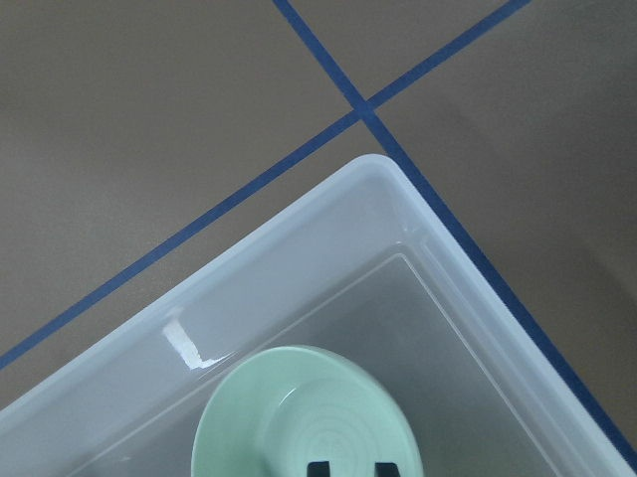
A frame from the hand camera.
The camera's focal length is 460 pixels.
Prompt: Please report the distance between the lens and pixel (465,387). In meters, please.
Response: The depth is 0.253 m.

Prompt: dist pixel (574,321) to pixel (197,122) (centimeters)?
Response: The distance is about 29.1 cm.

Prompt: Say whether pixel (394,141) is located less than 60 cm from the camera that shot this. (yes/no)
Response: yes

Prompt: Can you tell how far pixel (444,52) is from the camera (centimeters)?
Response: Estimated at 31.4 cm.

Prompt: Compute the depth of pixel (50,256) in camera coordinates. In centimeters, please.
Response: It's about 36.8 cm away.

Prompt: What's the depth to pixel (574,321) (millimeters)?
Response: It's 247 mm away.

